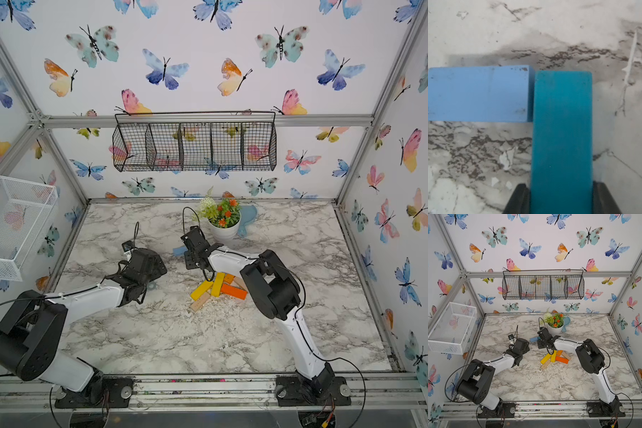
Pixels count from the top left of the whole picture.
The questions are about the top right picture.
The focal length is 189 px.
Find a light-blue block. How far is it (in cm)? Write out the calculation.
Pixel: (477, 93)
Edge pixels: (478, 121), (478, 66)
Size in pixels = 121 − 66 = 55 px
Real size ≈ 2.8 cm
Depth = focal length × real size ÷ size in pixels = 189 × 2.8 ÷ 55 = 9.6 cm
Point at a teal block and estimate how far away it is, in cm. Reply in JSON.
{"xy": [562, 125], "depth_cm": 8.3}
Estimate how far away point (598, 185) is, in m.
0.082
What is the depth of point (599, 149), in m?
0.103
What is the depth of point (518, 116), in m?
0.096
